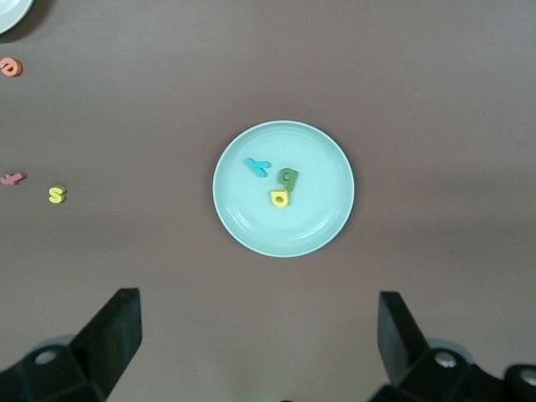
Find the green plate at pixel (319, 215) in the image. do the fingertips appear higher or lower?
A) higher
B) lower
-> B
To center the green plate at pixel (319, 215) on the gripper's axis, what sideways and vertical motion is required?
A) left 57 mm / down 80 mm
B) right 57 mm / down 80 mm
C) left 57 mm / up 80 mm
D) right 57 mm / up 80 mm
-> B
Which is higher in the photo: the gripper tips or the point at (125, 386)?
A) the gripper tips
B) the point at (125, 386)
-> A
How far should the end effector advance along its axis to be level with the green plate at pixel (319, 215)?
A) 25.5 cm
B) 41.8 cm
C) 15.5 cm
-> B
